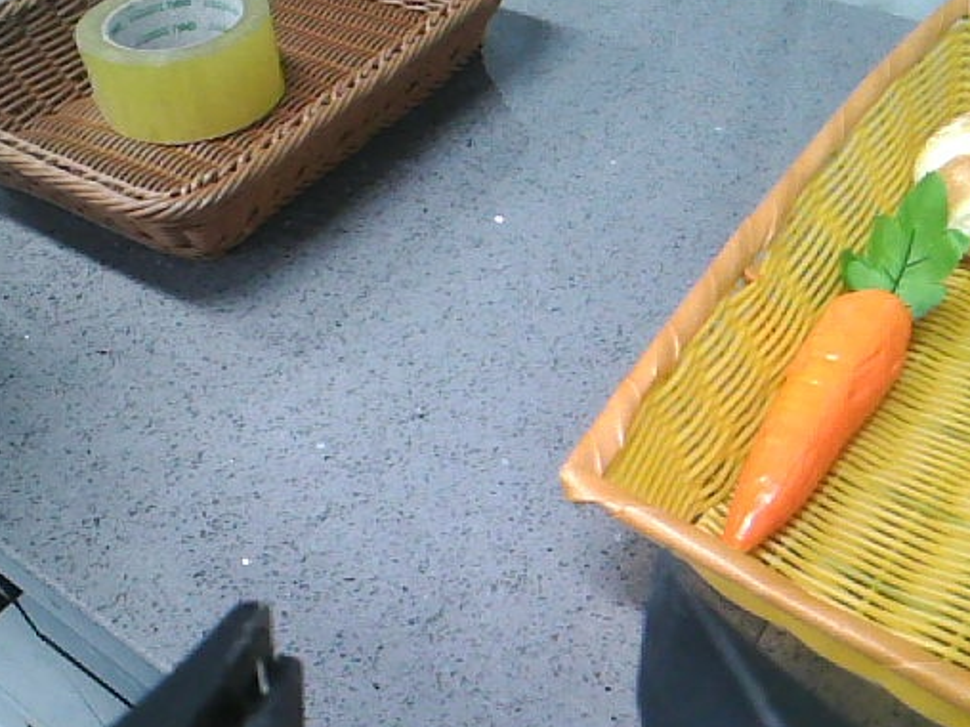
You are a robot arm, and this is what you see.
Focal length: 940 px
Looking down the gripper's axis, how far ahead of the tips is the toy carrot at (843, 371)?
Around 25.4 centimetres
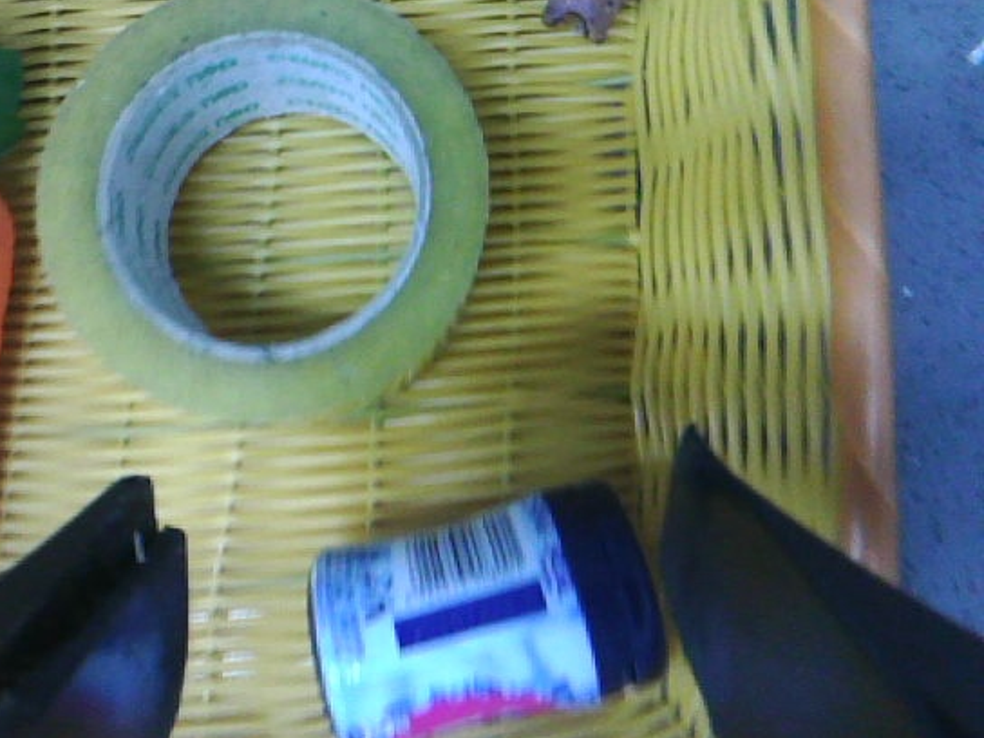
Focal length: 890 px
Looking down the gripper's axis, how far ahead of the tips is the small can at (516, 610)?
Around 6.6 centimetres
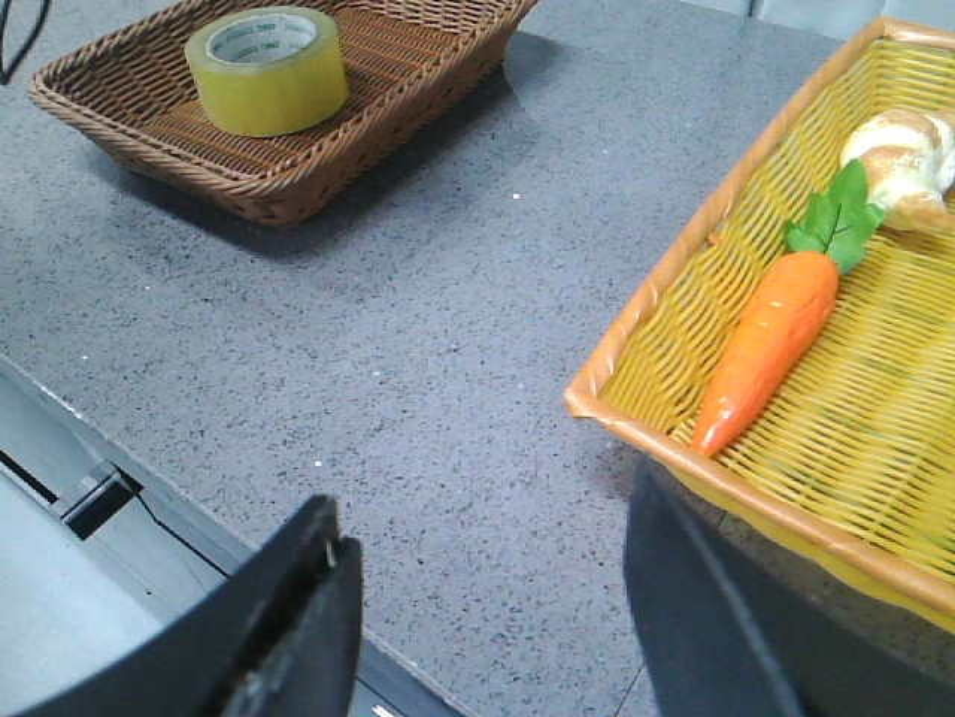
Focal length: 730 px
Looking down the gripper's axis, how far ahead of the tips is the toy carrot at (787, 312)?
Around 25.6 centimetres
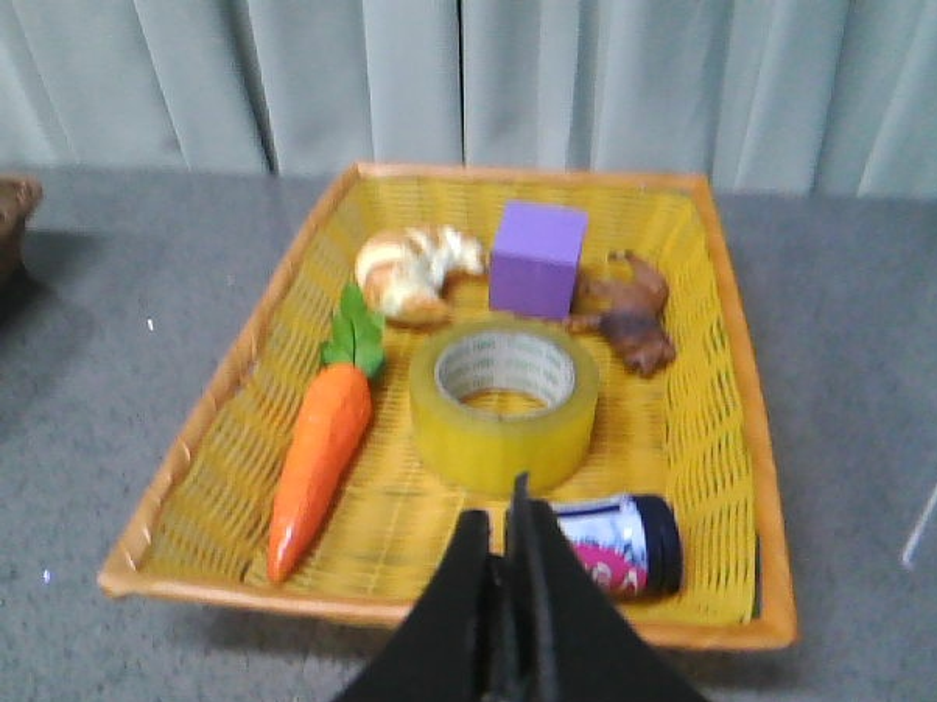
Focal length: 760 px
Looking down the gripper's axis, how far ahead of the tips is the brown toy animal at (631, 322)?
Around 38.2 centimetres
